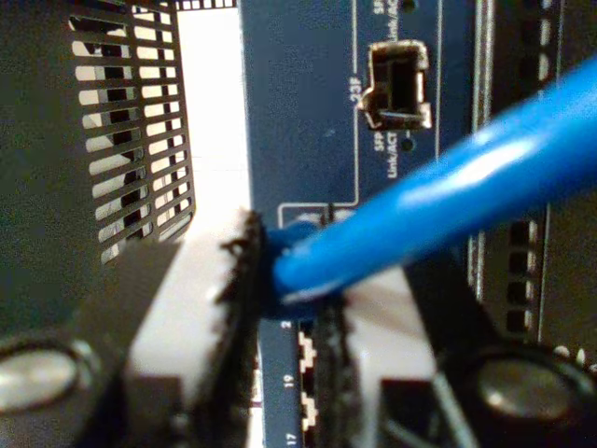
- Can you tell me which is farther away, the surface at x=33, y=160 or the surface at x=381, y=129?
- Looks like the surface at x=33, y=160.
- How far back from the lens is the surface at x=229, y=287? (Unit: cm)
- Roughly 7.7 centimetres.
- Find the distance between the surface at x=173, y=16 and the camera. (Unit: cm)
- Roughly 48.3 centimetres from the viewpoint.
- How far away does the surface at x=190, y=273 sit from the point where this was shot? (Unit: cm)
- The surface at x=190, y=273 sits about 8.1 centimetres away.
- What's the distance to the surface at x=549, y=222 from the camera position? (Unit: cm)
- Maybe 10.0 centimetres.
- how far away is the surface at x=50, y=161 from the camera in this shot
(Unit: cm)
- 30.4 centimetres from the camera.
